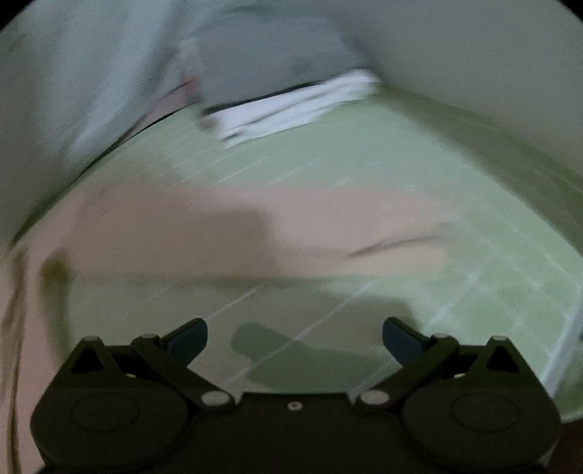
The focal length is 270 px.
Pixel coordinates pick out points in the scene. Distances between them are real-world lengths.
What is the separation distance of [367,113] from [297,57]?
0.122m

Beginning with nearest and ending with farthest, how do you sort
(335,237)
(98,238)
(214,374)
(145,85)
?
(214,374) < (335,237) < (98,238) < (145,85)

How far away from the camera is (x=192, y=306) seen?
0.597ft

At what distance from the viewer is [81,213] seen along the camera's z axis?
30.3 cm

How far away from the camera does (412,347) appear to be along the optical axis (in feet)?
0.314

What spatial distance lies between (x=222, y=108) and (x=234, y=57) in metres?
0.078

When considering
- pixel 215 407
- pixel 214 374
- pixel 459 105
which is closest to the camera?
pixel 215 407

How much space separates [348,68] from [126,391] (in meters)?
0.381

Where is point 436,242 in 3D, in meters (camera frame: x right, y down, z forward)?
(0.099, -0.009, 0.181)

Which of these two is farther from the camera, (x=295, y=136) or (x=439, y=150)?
(x=295, y=136)

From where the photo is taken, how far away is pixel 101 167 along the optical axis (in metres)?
0.399

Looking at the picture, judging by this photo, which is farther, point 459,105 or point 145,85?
point 145,85

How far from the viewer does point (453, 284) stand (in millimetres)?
160

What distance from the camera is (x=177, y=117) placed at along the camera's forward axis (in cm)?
45.6

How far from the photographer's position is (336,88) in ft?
1.006

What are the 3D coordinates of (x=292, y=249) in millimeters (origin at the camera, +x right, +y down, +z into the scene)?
(-6, -4, 199)

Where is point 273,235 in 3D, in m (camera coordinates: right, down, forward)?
(-0.021, -0.015, 0.211)

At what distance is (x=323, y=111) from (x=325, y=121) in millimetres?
15

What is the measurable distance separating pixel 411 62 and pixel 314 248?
0.371m

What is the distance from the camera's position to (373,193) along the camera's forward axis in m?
0.225

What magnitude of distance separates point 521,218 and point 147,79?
609 mm

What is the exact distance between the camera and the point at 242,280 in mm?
189
